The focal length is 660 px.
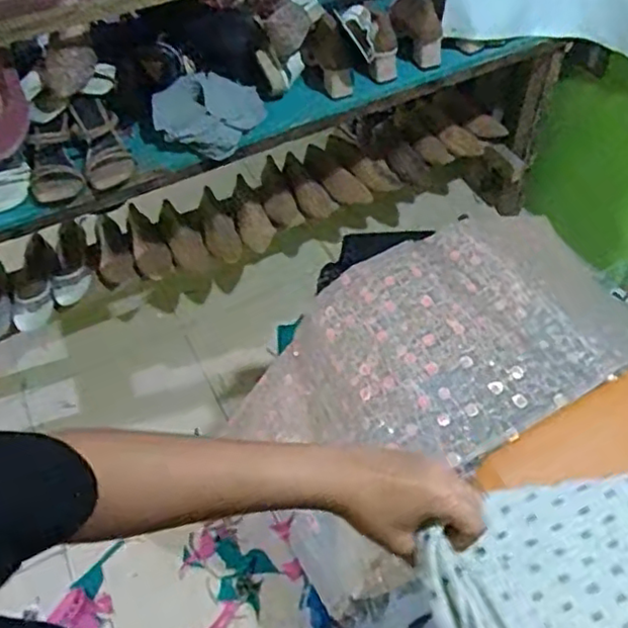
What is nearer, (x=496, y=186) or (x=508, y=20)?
(x=508, y=20)

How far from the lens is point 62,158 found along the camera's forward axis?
1.135 metres

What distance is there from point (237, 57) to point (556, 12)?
2.161 feet

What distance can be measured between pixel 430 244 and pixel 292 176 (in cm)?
83.1

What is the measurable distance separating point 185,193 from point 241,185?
0.466 ft

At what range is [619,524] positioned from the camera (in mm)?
568

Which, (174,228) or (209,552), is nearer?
(209,552)

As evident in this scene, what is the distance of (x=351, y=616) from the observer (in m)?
1.204

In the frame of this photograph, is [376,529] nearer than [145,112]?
Yes

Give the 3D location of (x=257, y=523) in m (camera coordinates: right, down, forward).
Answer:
(-0.115, 0.421, 1.374)

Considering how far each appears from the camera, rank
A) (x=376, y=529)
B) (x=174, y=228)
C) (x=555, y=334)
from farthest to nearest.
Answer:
1. (x=174, y=228)
2. (x=555, y=334)
3. (x=376, y=529)

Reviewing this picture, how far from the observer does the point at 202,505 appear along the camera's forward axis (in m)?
0.452

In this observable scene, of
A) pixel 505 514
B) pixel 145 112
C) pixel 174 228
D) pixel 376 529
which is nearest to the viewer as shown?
pixel 376 529

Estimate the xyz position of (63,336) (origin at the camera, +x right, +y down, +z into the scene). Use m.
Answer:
(-0.615, 0.053, 1.628)

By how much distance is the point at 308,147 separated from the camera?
5.513 feet

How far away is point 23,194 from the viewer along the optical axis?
106.4 centimetres

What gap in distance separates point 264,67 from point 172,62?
6.65 inches

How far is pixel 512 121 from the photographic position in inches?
70.46

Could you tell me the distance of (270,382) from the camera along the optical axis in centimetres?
105.5

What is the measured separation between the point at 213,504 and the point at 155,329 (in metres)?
1.246

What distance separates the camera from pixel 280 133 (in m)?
1.262

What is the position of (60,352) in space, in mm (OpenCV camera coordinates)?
(-610, 91, 1598)

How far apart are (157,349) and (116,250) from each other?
257 millimetres
